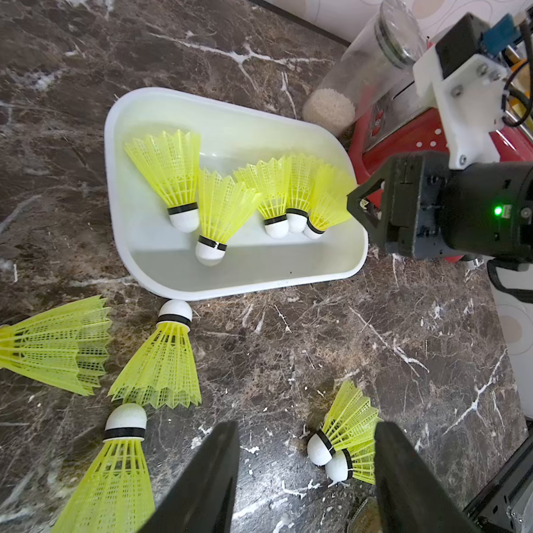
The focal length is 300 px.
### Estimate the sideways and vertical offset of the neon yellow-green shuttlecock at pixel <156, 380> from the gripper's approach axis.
101 mm left / 69 mm down.

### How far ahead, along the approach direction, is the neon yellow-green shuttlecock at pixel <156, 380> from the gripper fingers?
86 mm.

